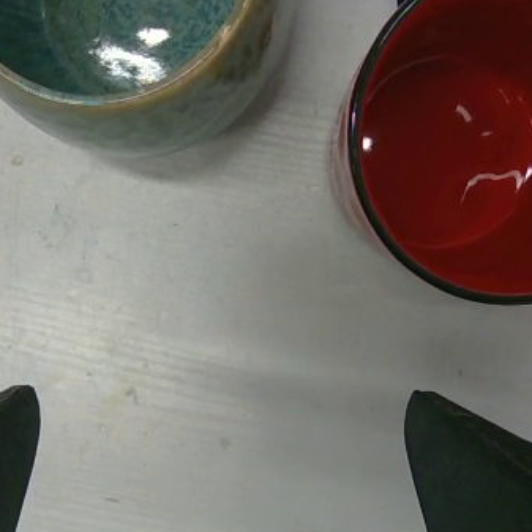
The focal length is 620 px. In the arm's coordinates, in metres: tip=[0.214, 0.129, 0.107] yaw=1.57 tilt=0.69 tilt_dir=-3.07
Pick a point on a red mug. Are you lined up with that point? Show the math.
Red mug: at (518, 128)
Spot straight below the gripper: (240, 321)
Error right in the picture ≈ 0.103 m
Error up in the picture ≈ 0.076 m
Picture right, in the arm's axes = (cos(yaw), sin(yaw)) = (cos(1.57), sin(1.57)) = (0.001, 1.000)
Picture up, in the arm's axes = (-sin(yaw), cos(yaw)) = (-1.000, 0.001)
Move = error right × picture right + error up × picture up = 0.103 × (0.001, 1.000) + 0.076 × (-1.000, 0.001) = (-0.076, 0.103) m
New position = tip + move = (0.214, 0.129) + (-0.076, 0.103) = (0.138, 0.232) m
Distance to move = √((-0.076)² + 0.103²) = 0.128 m
Lined up (within 0.02 m)? 0.128 ≥ 0.02, so no
